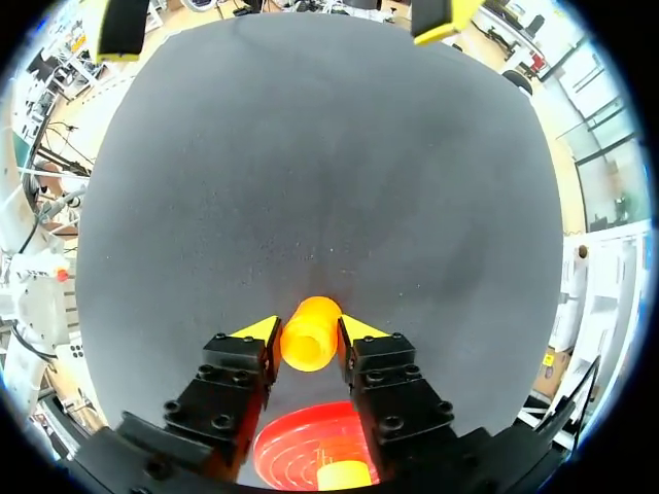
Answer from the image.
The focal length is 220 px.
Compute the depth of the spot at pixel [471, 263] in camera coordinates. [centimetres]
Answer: Close to 14.8cm.
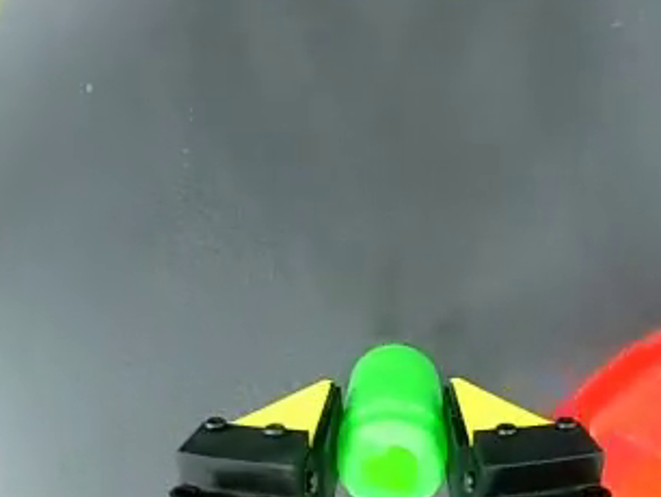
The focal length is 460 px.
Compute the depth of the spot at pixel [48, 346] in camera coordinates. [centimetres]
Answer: Close to 17.1cm.
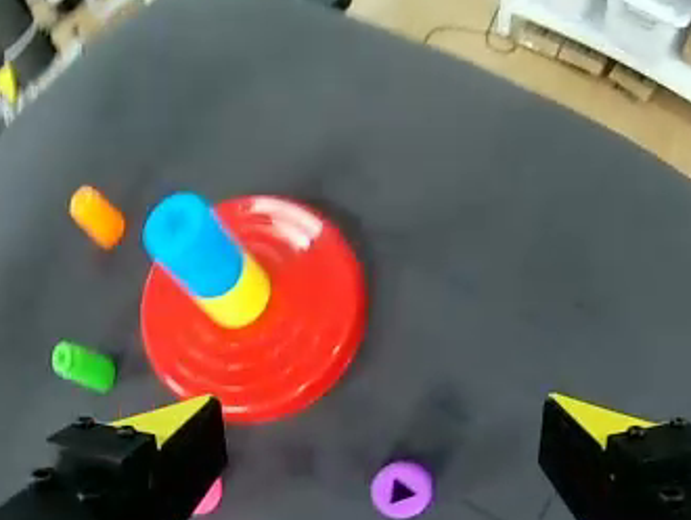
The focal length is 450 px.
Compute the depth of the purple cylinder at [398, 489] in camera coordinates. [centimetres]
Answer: Close to 21.5cm.
